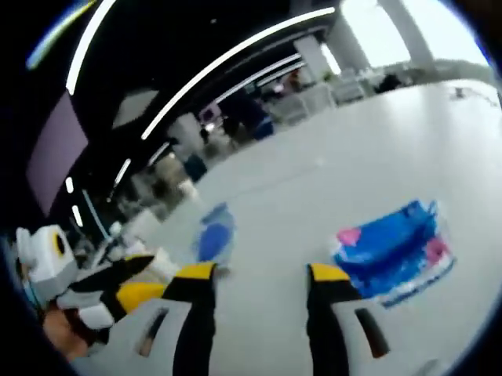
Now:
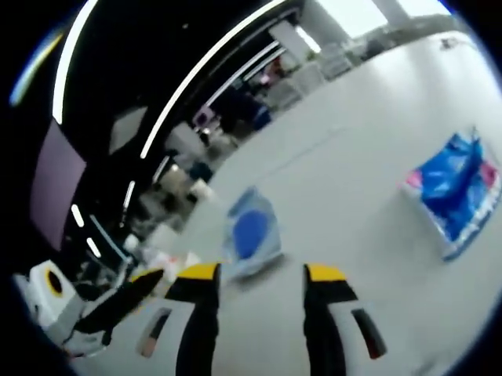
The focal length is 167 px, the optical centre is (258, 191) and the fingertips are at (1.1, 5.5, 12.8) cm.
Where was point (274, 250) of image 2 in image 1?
[222, 263]
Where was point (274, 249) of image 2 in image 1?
[223, 262]
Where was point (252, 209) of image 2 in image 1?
[219, 223]
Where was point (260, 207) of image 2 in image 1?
[225, 222]
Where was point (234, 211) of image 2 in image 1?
[205, 220]
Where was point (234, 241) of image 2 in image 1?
[199, 246]
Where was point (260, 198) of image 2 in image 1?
[228, 214]
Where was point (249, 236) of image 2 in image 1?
[211, 246]
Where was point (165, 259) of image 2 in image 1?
[142, 248]
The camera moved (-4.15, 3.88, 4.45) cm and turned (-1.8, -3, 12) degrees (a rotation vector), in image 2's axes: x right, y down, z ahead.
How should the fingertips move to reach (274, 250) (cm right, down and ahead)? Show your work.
Match in image 1: (222, 263)
Lens distortion: too large to triangulate
Estimated depth ≈ 21.6 cm
Right of the camera ≈ 2.1 cm
Down from the camera ≈ 8.1 cm
From the fingertips = (right, down, depth) - fingertips = (2.1, 8.1, 21.6) - (1.1, 5.5, 12.8) = (1.0, 2.6, 8.8) cm
Is that point where the fingertips would close? no
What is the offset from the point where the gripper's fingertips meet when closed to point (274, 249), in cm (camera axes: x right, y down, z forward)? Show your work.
Match in image 1: (223, 262)
Lens distortion: too large to triangulate
Estimated depth ≈ 21.6 cm
Right of the camera ≈ 2.2 cm
Down from the camera ≈ 7.9 cm
From the fingertips = (right, down, depth) - fingertips = (2.2, 7.9, 21.6) - (1.1, 5.5, 12.8) = (1.1, 2.4, 8.8) cm
Is that point where the fingertips would close? no
